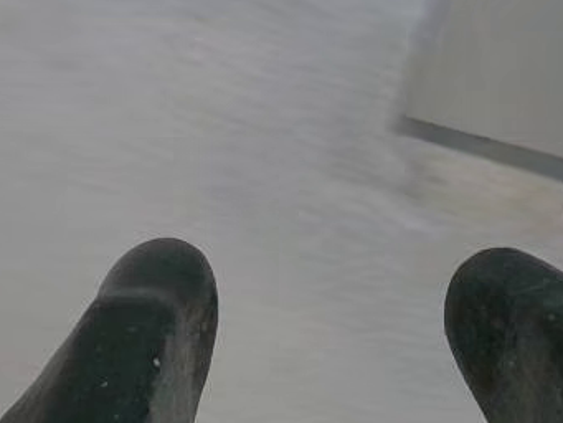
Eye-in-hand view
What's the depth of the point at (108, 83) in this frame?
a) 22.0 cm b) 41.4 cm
a) 22.0 cm
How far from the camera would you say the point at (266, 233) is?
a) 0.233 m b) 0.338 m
a) 0.233 m
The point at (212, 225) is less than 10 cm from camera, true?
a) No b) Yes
a) No
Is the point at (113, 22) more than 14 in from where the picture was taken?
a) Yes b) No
b) No
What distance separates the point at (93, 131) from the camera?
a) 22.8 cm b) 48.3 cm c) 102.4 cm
a) 22.8 cm
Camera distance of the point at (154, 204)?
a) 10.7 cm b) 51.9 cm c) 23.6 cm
c) 23.6 cm
